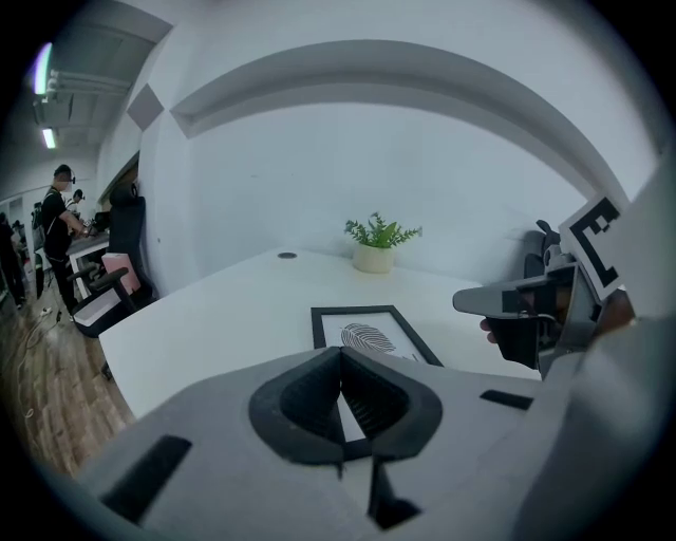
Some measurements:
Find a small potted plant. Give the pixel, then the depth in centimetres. (377, 244), 47.0 centimetres
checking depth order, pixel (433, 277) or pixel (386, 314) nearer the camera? pixel (386, 314)
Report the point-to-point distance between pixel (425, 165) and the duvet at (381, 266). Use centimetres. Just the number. no duvet visible
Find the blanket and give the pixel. not in this picture
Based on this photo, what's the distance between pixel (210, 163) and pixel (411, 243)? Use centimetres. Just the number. 101.9
